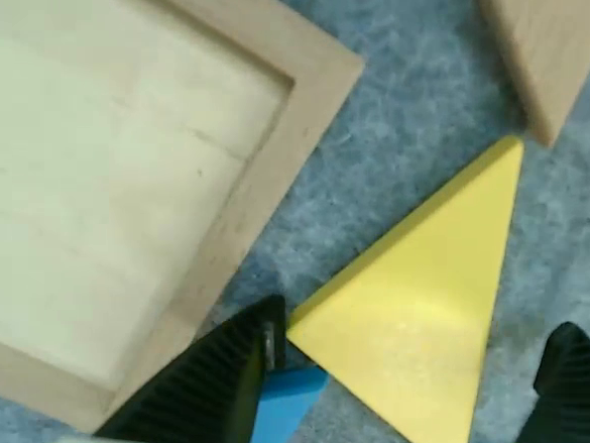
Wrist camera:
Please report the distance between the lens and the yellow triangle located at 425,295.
Close to 10.4 cm.
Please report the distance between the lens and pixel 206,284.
Close to 10.6 cm.
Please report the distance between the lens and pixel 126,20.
Close to 8.8 cm.
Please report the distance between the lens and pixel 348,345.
Close to 11.1 cm.
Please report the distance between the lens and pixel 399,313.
Close to 10.7 cm.
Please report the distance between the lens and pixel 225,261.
Close to 10.3 cm.
